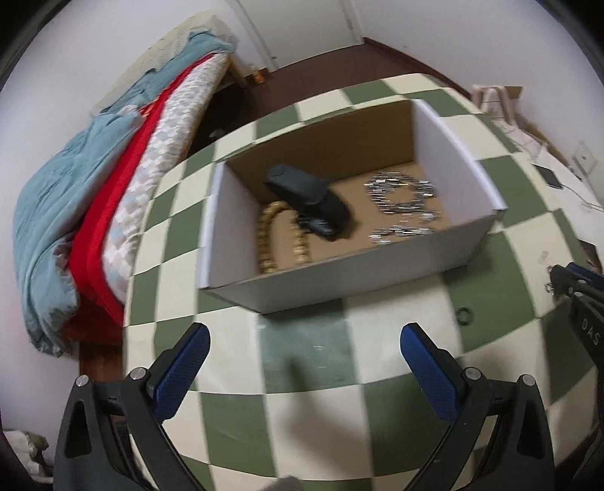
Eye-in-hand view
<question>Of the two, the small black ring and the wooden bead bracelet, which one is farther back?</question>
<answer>the wooden bead bracelet</answer>
